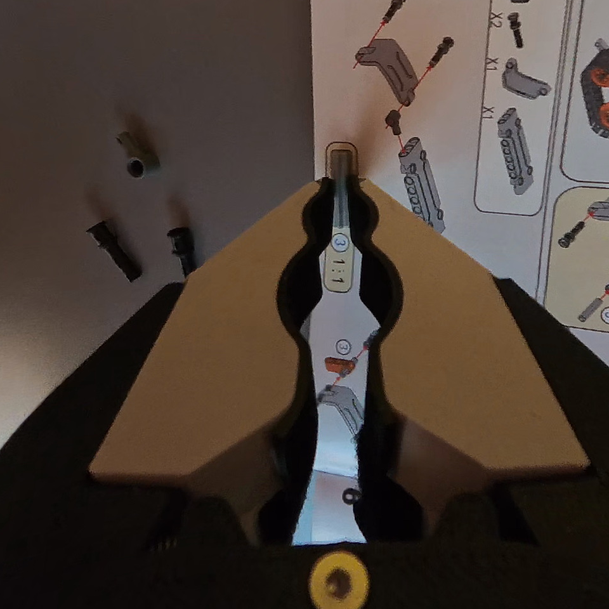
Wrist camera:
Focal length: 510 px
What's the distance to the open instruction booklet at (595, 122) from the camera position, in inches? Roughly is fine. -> 5
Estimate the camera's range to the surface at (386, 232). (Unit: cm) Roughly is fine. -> 11
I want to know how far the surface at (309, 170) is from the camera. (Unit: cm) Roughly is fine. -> 15
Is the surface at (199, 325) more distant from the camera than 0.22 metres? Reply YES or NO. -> NO
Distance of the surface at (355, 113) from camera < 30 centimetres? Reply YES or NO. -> YES
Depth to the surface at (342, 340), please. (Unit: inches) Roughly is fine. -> 6
